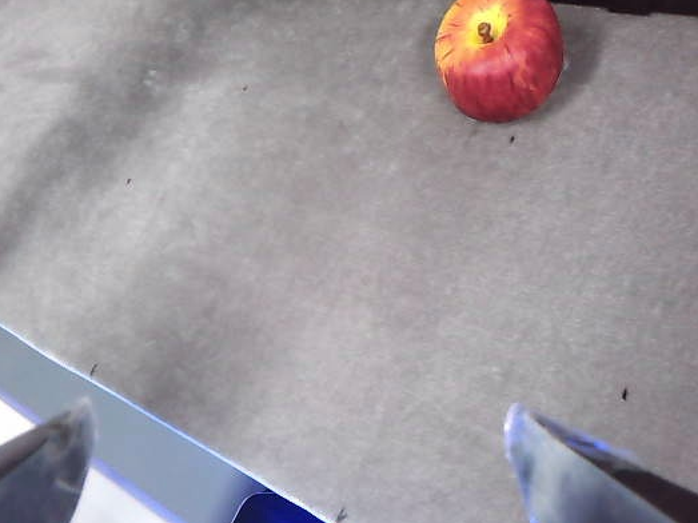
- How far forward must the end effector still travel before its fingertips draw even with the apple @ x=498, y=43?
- Around 24.1 centimetres.
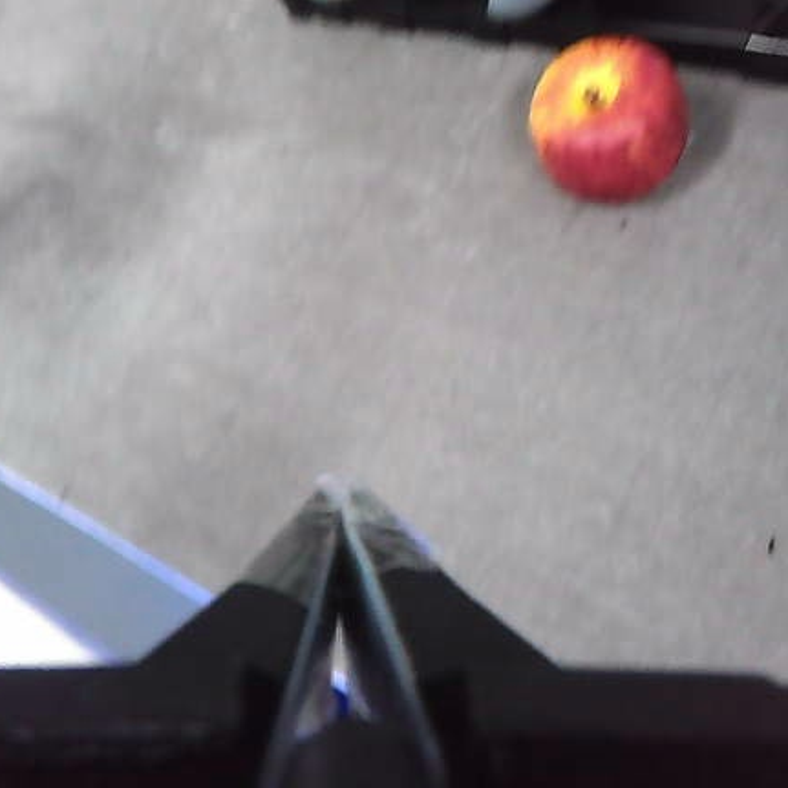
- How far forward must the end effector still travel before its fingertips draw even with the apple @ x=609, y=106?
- Around 26.7 centimetres.
